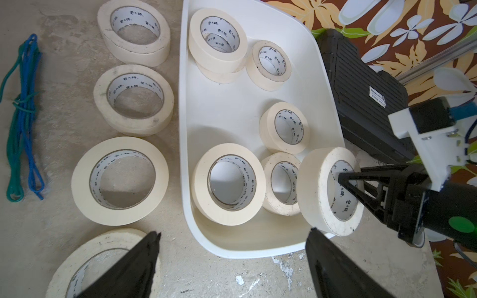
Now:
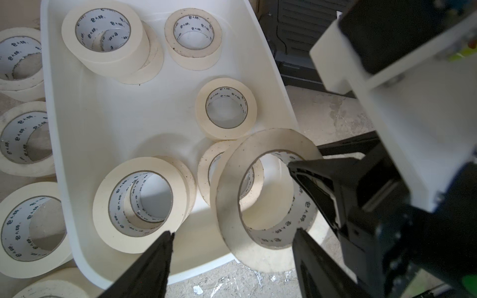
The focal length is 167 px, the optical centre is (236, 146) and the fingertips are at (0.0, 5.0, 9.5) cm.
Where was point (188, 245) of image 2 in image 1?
[242, 234]
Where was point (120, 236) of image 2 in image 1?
[213, 205]
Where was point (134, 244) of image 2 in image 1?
[225, 216]
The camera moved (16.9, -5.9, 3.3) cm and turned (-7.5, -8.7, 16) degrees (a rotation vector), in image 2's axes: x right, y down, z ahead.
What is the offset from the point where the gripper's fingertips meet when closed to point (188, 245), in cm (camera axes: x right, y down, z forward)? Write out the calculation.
In image 1: (242, 234)
Lens distortion: small
With the camera's turn undone = (242, 234) rotated by (7.5, 8.7, -16) degrees = (287, 202)
Parallax in x = 287 - 188 = 99 px
Pixels from centre = 287 - 236 = 51 px
Depth = (focal length × move right - pixels from centre × move ahead) / parallax = (167 × 16.9 - 51 × 3.3) / 99 = (2822.3 - 168.3) / 99 = 2654 / 99 = 26.8 cm
Right of the camera ≈ -7.8 cm
Down from the camera ≈ 14.9 cm
From the fingertips = (right, down, depth) - fingertips = (-7.8, 14.9, 26.8) - (0.0, 5.0, 9.5) = (-7.8, 9.9, 17.3) cm
Would the fingertips close on that exact spot? no
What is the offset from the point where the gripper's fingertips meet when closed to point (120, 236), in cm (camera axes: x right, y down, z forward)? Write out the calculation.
In image 1: (213, 205)
Lens distortion: small
With the camera's turn undone = (213, 205) rotated by (7.5, 8.7, -16) degrees = (252, 182)
Parallax in x = 252 - 120 = 132 px
Pixels from centre = 252 - 236 = 16 px
Depth = (focal length × move right - pixels from centre × move ahead) / parallax = (167 × 16.9 - 16 × 3.3) / 132 = (2822.3 - 52.8) / 132 = 2769.5 / 132 = 21.0 cm
Right of the camera ≈ -14.7 cm
Down from the camera ≈ 10.6 cm
From the fingertips = (right, down, depth) - fingertips = (-14.7, 10.6, 21.0) - (0.0, 5.0, 9.5) = (-14.7, 5.6, 11.5) cm
Would the fingertips close on that exact spot? no
